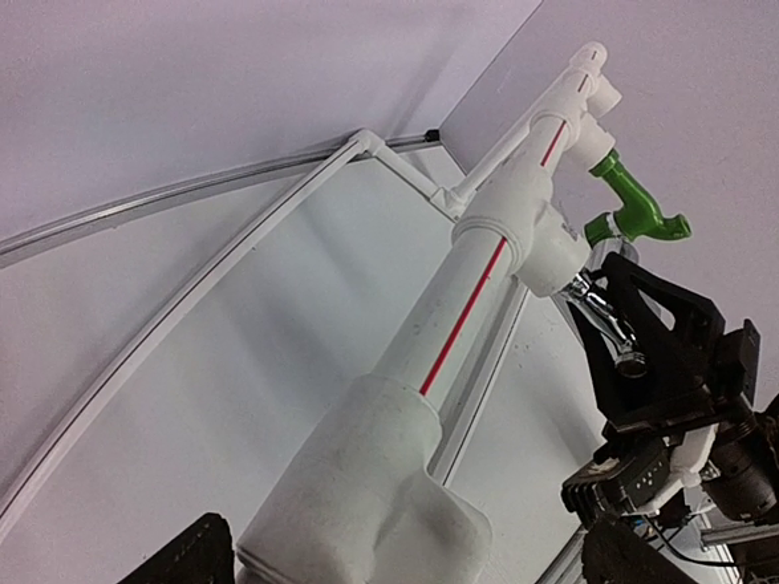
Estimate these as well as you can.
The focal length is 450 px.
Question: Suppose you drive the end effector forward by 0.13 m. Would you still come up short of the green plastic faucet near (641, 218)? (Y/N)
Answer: Y

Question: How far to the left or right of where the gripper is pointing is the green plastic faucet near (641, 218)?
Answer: right by 173 mm

